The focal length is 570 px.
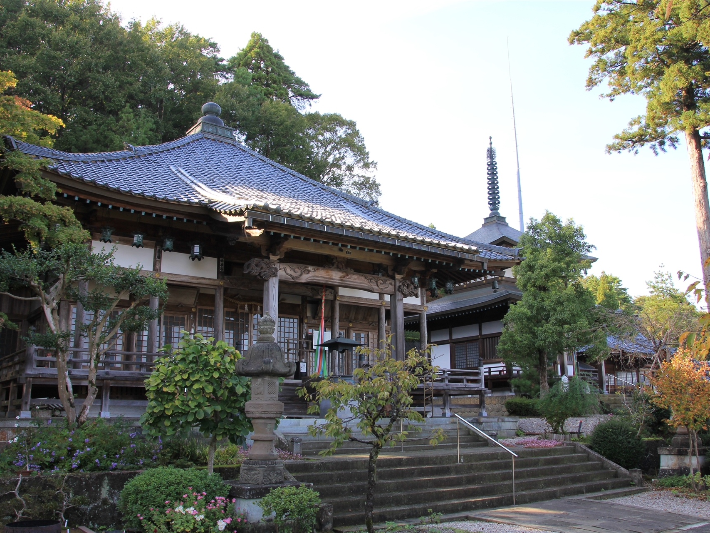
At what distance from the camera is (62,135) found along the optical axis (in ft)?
74.7

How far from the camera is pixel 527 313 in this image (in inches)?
702

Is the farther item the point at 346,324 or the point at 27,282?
the point at 346,324

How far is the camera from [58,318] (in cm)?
832

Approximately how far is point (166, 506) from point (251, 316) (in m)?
8.05

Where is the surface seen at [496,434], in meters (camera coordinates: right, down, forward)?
(3.42, 4.05, 13.79)

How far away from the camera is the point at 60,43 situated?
22802 mm

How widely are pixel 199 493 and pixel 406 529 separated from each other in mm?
2602

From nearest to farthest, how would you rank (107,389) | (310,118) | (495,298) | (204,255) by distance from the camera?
1. (107,389)
2. (204,255)
3. (495,298)
4. (310,118)

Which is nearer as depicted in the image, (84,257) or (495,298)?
(84,257)

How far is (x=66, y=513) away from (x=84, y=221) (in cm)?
597

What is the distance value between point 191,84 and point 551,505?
2463 centimetres

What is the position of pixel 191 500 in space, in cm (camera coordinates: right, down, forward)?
(-176, 253, 622)

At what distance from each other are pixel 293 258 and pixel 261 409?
6441mm

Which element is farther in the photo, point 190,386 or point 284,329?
point 284,329

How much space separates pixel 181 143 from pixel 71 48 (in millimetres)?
10627

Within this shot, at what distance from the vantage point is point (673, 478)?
11.3 metres

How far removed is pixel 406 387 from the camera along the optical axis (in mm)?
6550

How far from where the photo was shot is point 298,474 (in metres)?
8.20

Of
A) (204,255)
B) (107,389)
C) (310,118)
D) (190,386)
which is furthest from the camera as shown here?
(310,118)

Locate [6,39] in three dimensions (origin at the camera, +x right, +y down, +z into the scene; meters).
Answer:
(-13.94, -9.06, 23.12)

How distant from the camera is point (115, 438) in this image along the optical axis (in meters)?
7.61

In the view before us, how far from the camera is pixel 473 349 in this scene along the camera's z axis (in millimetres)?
24349
